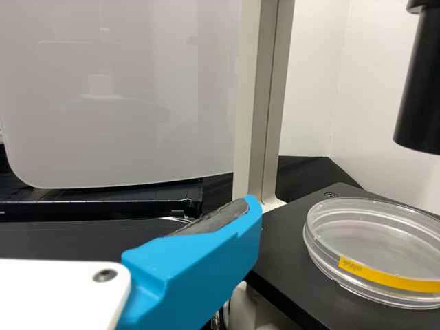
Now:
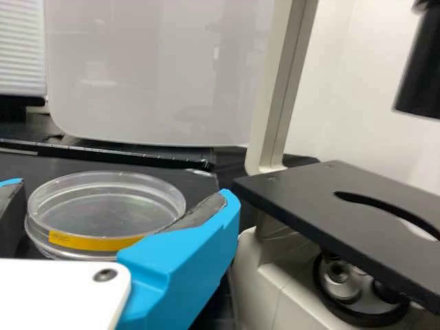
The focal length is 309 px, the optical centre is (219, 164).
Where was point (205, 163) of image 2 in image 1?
[190, 202]
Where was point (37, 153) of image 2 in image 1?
[4, 214]
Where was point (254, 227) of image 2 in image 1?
[245, 284]
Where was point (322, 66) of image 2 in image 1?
[321, 61]
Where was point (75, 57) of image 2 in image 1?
[30, 104]
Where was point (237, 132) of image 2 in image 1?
[225, 158]
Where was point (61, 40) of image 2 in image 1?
[11, 88]
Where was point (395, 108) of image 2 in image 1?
[396, 137]
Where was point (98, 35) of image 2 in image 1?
[51, 76]
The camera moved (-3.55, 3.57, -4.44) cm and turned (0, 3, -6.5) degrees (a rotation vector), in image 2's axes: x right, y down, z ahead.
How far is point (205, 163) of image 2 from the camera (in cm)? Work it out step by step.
Match in image 1: (190, 202)
Lens distortion: small
Without the rotation = (190, 202) rotated by (0, -3, 6.5) degrees = (169, 198)
Parallax in x = 169 - 205 = -36 px
Pixels from centre = 169 - 219 = -50 px
Depth = (focal length * move right - pixels from centre * move ahead) / parallax = (309 * (-3.55) - (-50) * (-4.44)) / (-36) = (-1096.95 - 222) / (-36) = -1318.95 / (-36) = 36.6 cm
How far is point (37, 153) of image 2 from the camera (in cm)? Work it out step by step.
Match in image 1: (4, 214)
Lens distortion: small
Without the rotation = (4, 214) rotated by (0, -3, 6.5) degrees = (-25, 189)
Parallax in x = -25 - 37 = -62 px
Pixels from centre = -25 - 219 = -244 px
Depth = (focal length * move right - pixels from centre * move ahead) / parallax = (309 * (-3.55) - (-244) * (-4.44)) / (-62) = (-1096.95 - 1083.36) / (-62) = -2180.31 / (-62) = 35.2 cm
